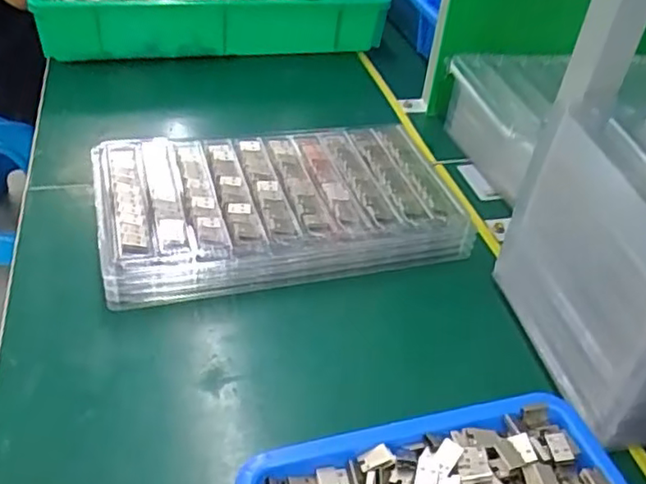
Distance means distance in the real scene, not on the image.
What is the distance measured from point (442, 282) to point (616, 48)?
0.727 ft

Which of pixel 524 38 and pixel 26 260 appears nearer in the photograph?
pixel 26 260

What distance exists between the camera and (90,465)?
1.207 ft

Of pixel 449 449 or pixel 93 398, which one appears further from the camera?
pixel 93 398

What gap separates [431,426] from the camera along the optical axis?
0.382 meters

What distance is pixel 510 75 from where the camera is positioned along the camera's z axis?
68.9cm

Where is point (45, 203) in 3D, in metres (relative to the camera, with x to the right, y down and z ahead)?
(-0.245, -0.034, 0.559)

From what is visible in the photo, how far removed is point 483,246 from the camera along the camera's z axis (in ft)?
1.767

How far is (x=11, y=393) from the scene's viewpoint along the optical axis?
1.319ft

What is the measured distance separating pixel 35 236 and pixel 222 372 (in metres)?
0.214

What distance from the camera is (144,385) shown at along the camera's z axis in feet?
1.361

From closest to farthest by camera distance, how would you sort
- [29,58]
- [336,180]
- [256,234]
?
[256,234]
[336,180]
[29,58]

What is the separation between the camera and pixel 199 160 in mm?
554

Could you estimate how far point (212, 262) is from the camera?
464 mm

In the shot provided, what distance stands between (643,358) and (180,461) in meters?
0.277

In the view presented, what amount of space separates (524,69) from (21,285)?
1.759ft

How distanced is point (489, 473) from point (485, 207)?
0.317 metres

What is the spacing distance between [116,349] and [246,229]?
13.4 centimetres

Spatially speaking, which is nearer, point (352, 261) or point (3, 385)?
point (3, 385)

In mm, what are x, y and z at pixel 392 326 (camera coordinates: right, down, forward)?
(55, 67, 502)

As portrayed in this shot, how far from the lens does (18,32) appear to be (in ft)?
3.382

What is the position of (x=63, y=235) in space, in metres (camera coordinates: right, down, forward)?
(-0.219, -0.005, 0.533)

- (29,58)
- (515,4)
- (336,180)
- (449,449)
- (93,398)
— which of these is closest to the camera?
(449,449)
